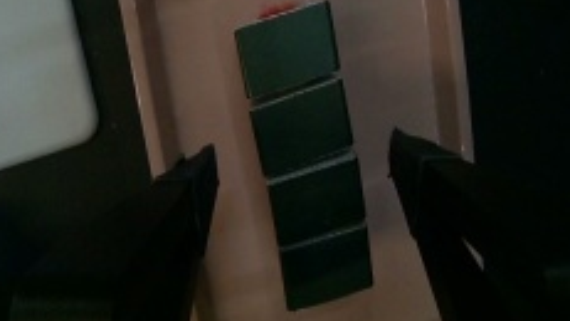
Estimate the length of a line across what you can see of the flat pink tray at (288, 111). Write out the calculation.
Physical size ~ 15.4 cm
Opposite edges: (144, 128), (467, 92)
Size in the image = sqrt((467 - 144)**2 + (128 - 92)**2) = 325 px
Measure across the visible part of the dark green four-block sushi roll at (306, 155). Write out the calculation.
Physical size ~ 3.5 cm
Opposite edges: (261, 164), (350, 148)
Size in the image = sqrt((350 - 261)**2 + (164 - 148)**2) = 90 px
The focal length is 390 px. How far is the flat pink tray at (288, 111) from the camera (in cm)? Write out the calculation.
Distance from the camera = focal length * physical size / size in the image = 390 * 15.4 / 325 = 18.5 cm
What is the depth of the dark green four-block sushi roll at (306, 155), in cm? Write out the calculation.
Distance from the camera = focal length * physical size / size in the image = 390 * 3.5 / 90 = 15.2 cm
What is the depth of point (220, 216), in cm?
19.0
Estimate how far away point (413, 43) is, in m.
0.193
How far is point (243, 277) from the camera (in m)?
0.195
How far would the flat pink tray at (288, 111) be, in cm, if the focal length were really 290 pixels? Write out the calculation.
Distance from the camera = focal length * physical size / size in the image = 290 * 15.4 / 325 = 13.7 cm
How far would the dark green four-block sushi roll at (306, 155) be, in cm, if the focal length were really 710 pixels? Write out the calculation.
Distance from the camera = focal length * physical size / size in the image = 710 * 3.5 / 90 = 27.6 cm
